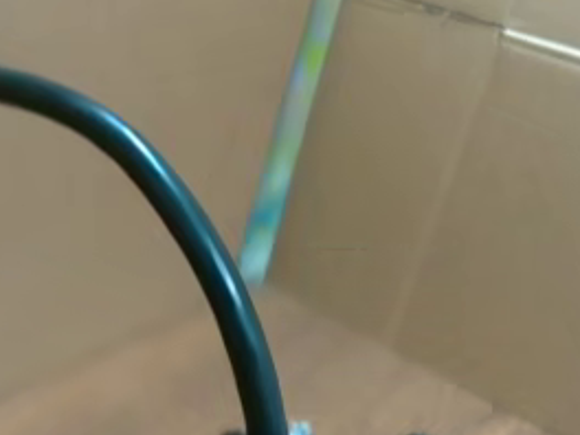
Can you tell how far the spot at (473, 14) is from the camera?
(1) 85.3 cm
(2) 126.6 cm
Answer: 1
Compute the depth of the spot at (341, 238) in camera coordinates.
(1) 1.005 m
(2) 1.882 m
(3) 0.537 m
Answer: 1
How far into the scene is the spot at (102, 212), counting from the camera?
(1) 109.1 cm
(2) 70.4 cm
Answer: 2
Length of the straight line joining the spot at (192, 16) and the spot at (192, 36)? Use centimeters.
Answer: 2.1 cm
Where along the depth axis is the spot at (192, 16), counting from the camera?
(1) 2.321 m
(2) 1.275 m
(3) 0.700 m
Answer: 3
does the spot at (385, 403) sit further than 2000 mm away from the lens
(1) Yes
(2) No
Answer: 2
